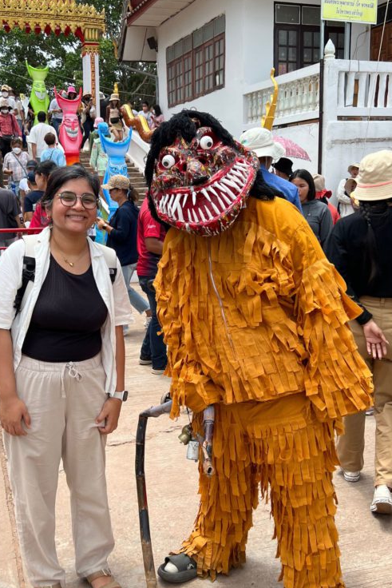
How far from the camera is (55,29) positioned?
1642 centimetres

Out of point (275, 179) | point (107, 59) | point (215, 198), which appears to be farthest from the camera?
point (107, 59)

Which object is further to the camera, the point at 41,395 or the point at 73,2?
the point at 73,2

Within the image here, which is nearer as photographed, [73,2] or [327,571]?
[327,571]

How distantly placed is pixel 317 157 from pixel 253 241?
332 inches

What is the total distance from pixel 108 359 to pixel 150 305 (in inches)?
120

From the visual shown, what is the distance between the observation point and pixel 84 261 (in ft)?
7.67

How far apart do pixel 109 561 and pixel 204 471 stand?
2.75 feet

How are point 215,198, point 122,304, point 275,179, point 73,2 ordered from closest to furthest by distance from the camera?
point 215,198, point 122,304, point 275,179, point 73,2

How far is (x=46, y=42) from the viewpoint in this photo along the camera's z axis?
30.8 meters

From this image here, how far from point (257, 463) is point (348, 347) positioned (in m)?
0.53

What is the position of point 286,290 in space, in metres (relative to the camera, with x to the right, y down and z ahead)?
(0.30, -0.01, 2.11)

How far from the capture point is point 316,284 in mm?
2107

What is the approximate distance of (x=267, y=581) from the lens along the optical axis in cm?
257

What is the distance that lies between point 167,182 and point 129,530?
1.77m

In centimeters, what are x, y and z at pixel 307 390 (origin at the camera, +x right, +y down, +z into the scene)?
(38, 33, 215)

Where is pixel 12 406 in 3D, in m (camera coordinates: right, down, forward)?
(-0.65, 0.40, 2.18)

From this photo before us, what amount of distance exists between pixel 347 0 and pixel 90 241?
800 centimetres

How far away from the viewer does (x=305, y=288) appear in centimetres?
212

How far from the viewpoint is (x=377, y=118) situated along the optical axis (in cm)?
1014

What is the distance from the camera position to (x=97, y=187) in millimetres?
2330

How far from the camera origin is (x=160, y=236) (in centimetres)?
485

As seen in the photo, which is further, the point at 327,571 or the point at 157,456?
the point at 157,456
